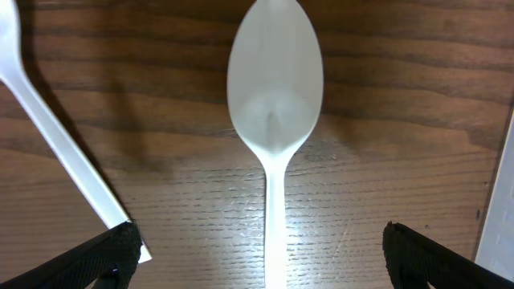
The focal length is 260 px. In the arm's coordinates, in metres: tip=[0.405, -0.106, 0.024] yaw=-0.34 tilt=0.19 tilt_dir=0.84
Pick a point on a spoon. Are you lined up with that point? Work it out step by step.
Spoon: pixel (275, 64)
Where the gripper would land: (251, 194)
Offset right in the image ≈ 0.008 m
Offset up in the image ≈ 0.061 m
Image right, in the arm's axes = (cos(yaw), sin(yaw)) = (cos(-0.34), sin(-0.34)) = (0.943, -0.333)
Image up, in the arm's axes = (-sin(yaw), cos(yaw)) = (0.333, 0.943)
Move = offset right × image right + offset up × image up = 0.008 × (0.943, -0.333) + 0.061 × (0.333, 0.943) = (0.028, 0.055) m
New position = tip + move = (0.405, -0.106) + (0.028, 0.055) = (0.433, -0.051) m
Distance to move = √(0.028² + 0.055²) = 0.062 m
Lined up (within 0.02 m)? 0.062 ≥ 0.02, so no
